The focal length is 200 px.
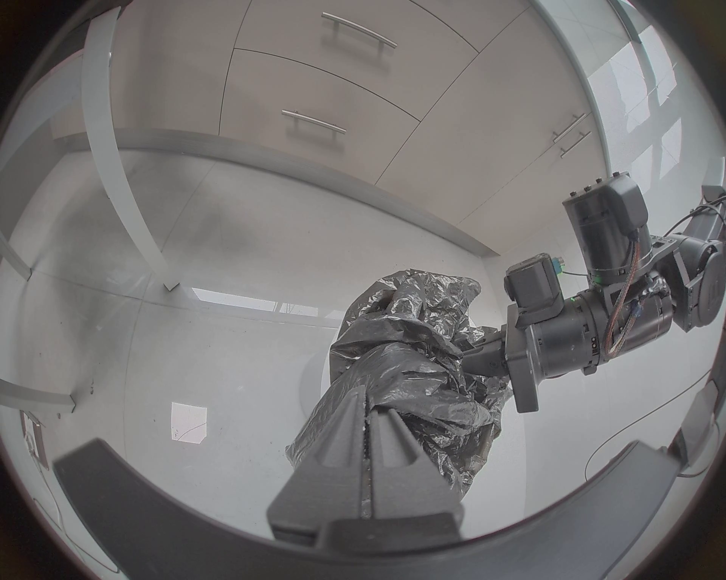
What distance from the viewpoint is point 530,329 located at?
0.11 metres

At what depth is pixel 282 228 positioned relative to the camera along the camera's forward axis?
1.507 feet

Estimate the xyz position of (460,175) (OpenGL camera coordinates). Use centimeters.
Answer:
(29.8, 35.0, -50.5)

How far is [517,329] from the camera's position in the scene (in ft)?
0.41

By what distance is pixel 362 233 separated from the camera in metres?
0.59

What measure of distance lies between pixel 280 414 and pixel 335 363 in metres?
0.26

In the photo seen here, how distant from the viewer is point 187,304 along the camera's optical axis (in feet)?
0.94

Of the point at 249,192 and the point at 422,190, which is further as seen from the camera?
the point at 422,190

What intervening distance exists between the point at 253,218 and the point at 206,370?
0.36 m

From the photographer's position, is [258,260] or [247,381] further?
[258,260]

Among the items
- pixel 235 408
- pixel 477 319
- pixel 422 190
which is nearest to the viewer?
pixel 235 408

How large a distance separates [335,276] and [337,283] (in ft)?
0.06

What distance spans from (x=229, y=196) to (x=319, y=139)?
0.899 ft

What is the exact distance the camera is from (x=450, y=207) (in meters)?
0.62

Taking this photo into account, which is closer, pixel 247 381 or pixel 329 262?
pixel 247 381

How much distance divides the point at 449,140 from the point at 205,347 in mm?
719

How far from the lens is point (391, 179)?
52.7 centimetres

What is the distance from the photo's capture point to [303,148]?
1.388 ft

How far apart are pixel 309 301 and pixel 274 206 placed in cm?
28.6

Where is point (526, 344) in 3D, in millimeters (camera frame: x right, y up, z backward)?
(107, -36, -101)

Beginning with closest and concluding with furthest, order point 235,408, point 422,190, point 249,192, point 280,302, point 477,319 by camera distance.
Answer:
point 235,408 → point 280,302 → point 249,192 → point 422,190 → point 477,319

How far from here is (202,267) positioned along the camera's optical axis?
12.82 inches

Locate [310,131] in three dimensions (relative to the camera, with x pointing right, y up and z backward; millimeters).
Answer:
(-127, 384, -384)
